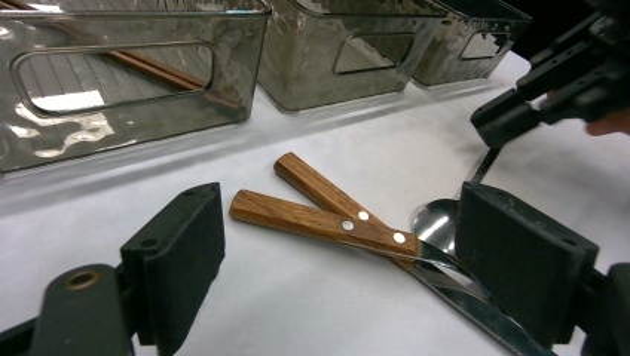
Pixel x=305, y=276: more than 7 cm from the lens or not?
yes

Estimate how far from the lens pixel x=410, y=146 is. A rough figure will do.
26 cm

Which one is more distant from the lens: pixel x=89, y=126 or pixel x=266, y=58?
pixel x=266, y=58

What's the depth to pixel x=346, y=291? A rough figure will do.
16 cm

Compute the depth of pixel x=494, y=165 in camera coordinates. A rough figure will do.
28 cm

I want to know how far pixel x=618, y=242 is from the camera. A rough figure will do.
25 cm

